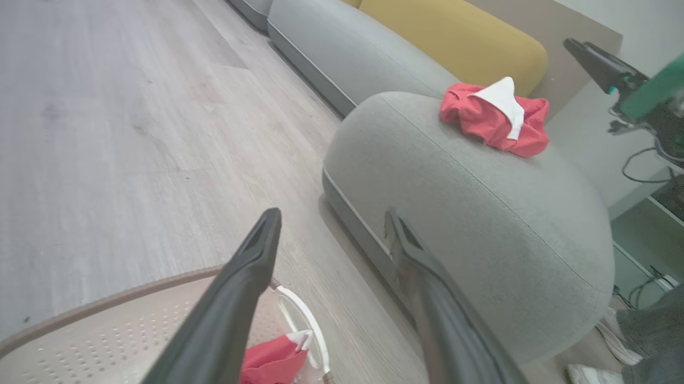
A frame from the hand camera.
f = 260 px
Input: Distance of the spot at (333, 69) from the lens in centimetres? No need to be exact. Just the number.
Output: 120
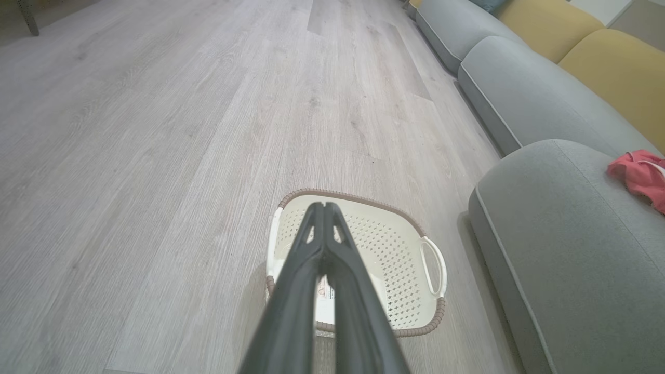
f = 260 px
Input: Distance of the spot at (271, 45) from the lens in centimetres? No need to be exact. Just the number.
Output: 118
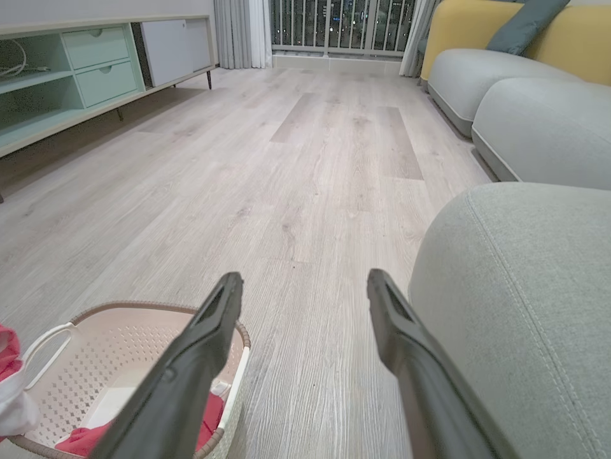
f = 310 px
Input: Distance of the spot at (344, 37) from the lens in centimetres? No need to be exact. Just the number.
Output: 390
